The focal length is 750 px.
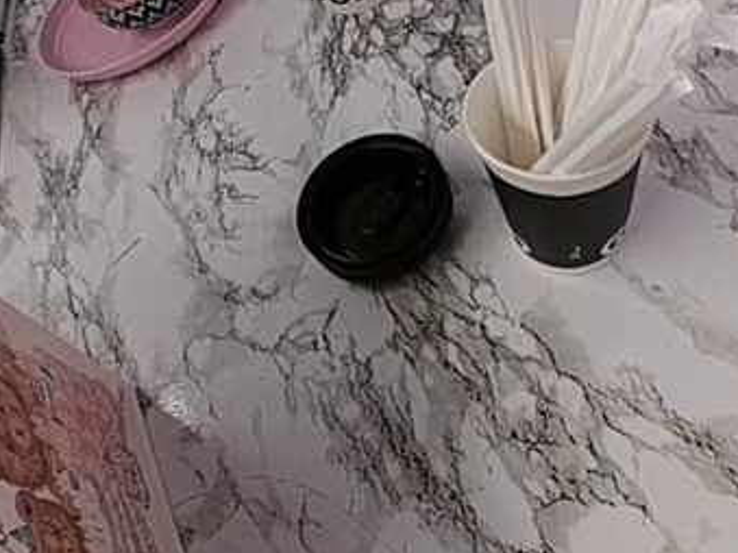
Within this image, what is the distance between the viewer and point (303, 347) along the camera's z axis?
1.415 feet

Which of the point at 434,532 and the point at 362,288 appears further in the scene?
the point at 362,288

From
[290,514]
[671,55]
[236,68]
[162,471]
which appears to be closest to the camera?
[671,55]

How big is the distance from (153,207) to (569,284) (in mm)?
292

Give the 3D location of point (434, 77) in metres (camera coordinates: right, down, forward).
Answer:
(0.044, -0.138, 0.507)

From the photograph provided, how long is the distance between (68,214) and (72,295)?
7.5cm

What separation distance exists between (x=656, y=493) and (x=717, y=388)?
0.064 m

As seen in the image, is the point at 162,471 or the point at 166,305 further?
the point at 166,305

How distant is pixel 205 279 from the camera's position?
1.560ft

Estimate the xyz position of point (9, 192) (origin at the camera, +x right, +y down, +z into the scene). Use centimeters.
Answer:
(-30.1, -6.7, 57.8)

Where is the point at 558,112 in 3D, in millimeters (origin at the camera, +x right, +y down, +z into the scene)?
(92, -81, 354)

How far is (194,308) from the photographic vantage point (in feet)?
1.529

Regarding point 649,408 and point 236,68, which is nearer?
point 649,408

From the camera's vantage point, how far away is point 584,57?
0.322 m

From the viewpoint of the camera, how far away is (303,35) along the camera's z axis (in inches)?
22.28

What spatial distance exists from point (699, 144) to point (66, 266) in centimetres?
43.9

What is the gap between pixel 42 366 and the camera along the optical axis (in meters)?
0.349

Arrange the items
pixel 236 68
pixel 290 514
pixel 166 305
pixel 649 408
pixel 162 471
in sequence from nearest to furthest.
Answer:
pixel 649 408 → pixel 290 514 → pixel 162 471 → pixel 166 305 → pixel 236 68

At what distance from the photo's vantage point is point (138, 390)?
448 mm

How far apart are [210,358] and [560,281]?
211 millimetres

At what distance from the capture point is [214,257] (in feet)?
1.581

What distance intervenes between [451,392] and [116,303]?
236 mm

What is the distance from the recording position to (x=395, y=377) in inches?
16.00
